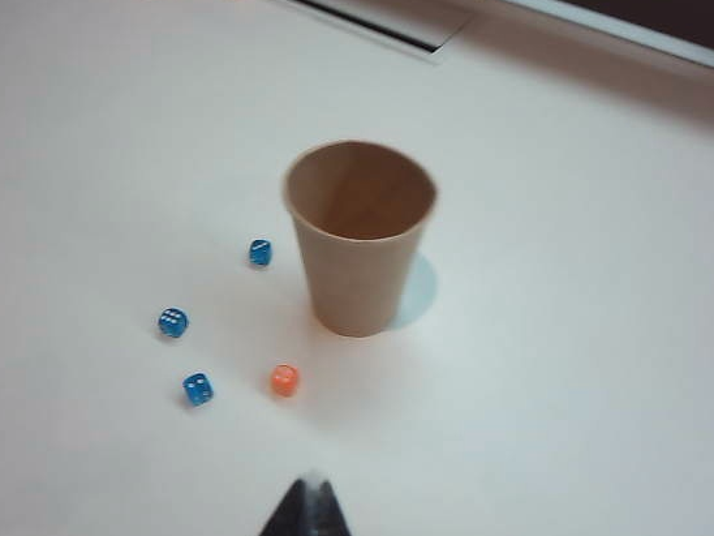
- What's the distance from the claw tips to the paper cup? Tell me briefly.
- The Euclidean distance from the gripper fingertips to the paper cup is 24.8 centimetres.
